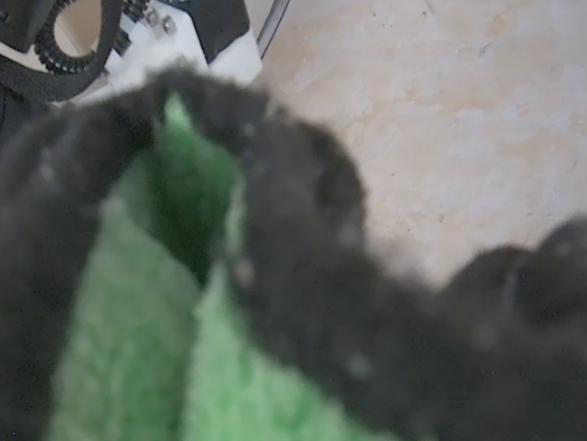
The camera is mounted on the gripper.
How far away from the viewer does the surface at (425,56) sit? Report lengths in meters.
0.385 m or so.
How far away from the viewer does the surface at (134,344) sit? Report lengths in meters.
0.055 m or so.
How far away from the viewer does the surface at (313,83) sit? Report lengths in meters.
0.393 m or so.
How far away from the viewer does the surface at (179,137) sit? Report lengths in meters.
0.067 m or so.
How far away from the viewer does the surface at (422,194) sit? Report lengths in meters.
0.349 m or so.
